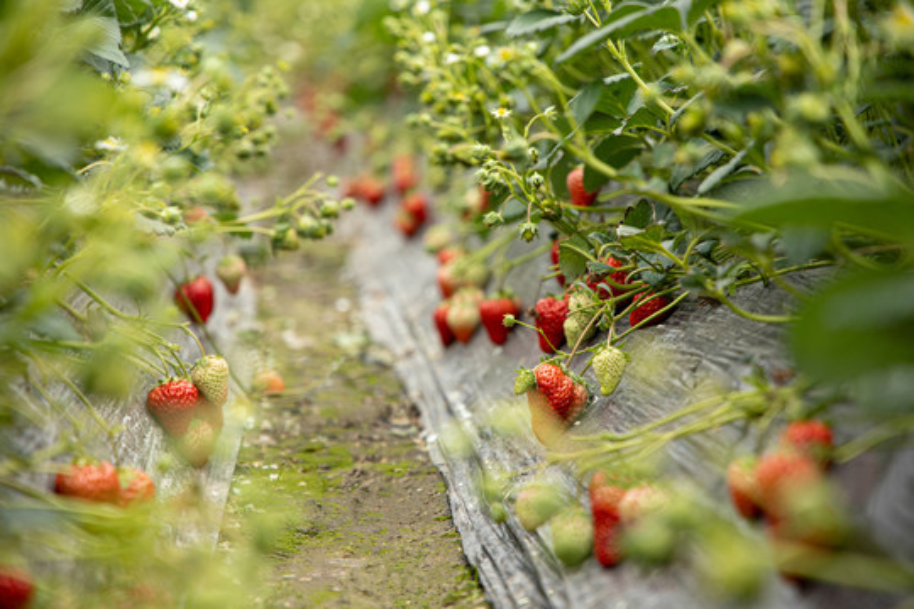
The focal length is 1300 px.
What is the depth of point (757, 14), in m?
0.638
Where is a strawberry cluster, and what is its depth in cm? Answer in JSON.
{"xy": [791, 488], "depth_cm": 61.9}
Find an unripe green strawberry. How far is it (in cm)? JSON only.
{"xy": [732, 567], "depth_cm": 58.3}
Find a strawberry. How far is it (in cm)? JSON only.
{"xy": [606, 523], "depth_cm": 71.5}
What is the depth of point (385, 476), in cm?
96.4
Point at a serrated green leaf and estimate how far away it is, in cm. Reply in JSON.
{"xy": [537, 22], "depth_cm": 89.3}
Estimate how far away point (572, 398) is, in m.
0.844
